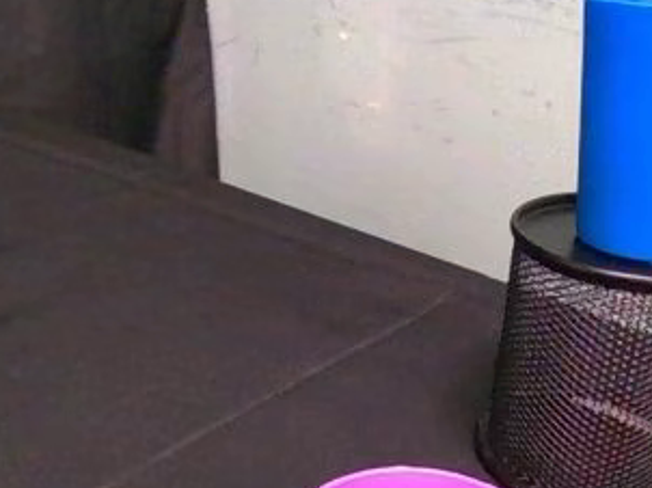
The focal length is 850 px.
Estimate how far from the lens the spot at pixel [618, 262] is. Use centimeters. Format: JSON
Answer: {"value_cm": 28.1}
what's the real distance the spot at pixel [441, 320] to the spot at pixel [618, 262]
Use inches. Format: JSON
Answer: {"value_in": 7.0}
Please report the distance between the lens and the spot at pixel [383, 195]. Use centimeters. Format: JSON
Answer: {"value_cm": 92.4}
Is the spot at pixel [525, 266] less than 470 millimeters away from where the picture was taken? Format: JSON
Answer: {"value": true}
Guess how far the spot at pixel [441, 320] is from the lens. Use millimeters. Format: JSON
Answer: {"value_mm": 452}
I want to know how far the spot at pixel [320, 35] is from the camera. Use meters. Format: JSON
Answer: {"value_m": 0.931}
